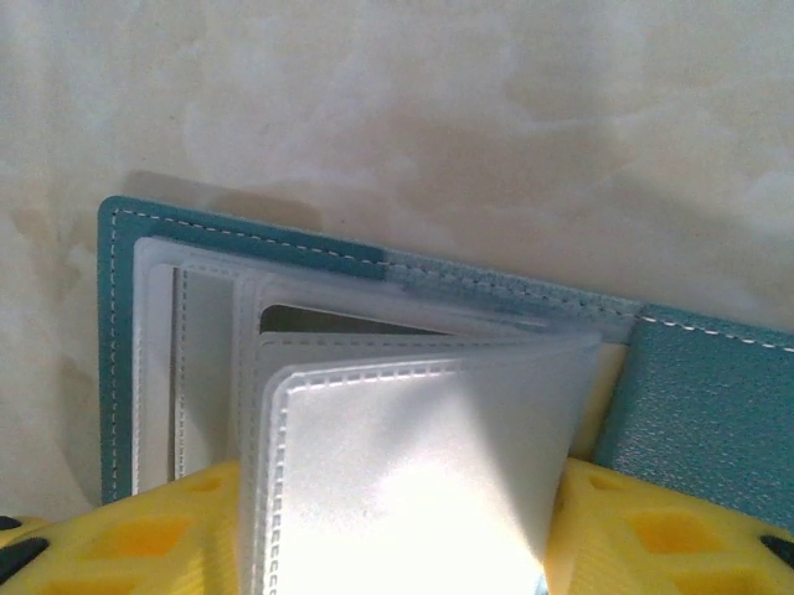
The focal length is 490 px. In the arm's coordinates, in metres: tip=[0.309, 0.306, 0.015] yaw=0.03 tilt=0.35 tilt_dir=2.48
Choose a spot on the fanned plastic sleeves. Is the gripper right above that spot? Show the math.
Fanned plastic sleeves: at (410, 459)
Where the gripper would land: (400, 487)
Offset right in the picture: about 0.007 m
Offset up in the picture: about 0.017 m
Picture right, in the arm's axes = (cos(yaw), sin(yaw)) = (cos(0.03), sin(0.03)) = (1.000, 0.030)
Picture up, in the arm's axes = (-sin(yaw), cos(yaw)) = (-0.030, 1.000)
Move = offset right * picture right + offset up * picture up = 0.007 * (1.000, 0.030) + 0.017 * (-0.030, 1.000) = (0.006, 0.017) m
Target = tip + move = (0.309, 0.306) + (0.006, 0.017) = (0.315, 0.323) m
Length of the move = sqrt(0.006^2 + 0.017^2) = 0.018 m
Lined up (within 0.02 m)? 0.018 < 0.02, so yes
